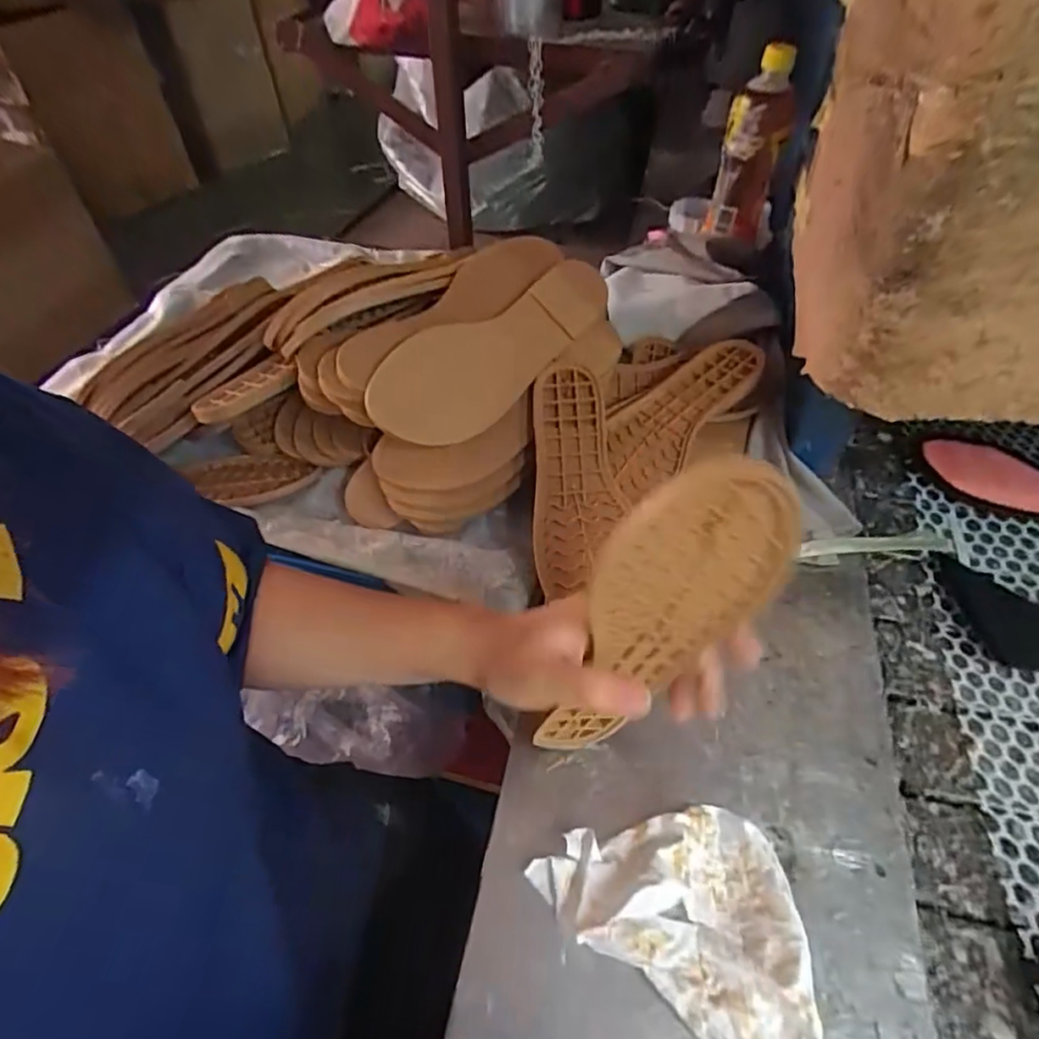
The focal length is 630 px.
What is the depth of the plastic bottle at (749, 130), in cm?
68.8
